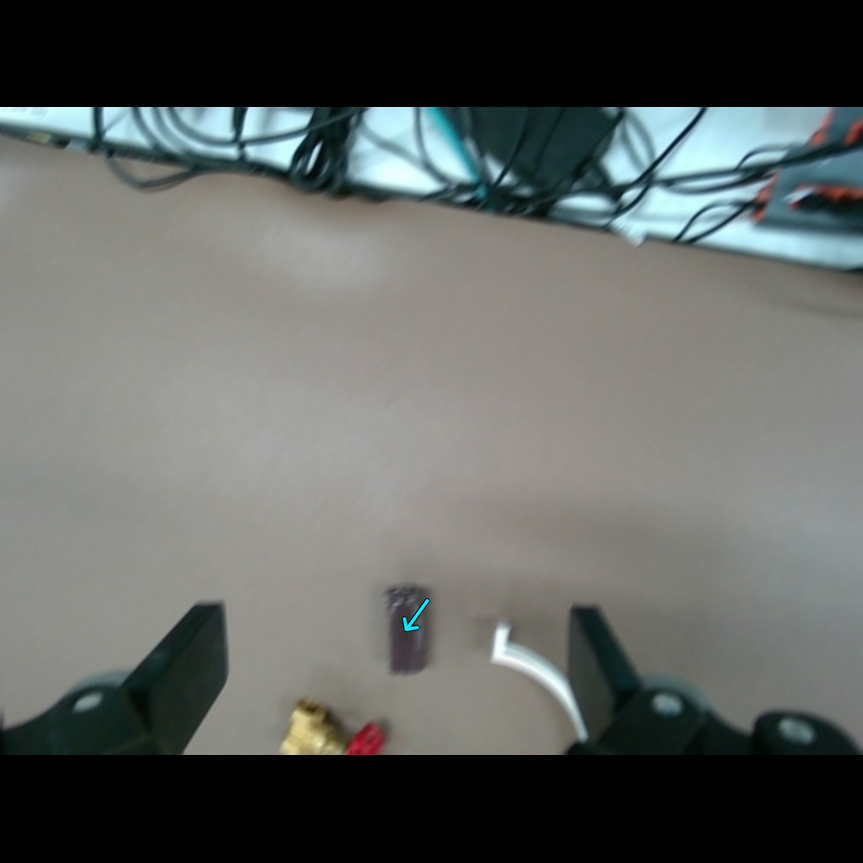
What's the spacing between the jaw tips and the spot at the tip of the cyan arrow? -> 30.6 cm
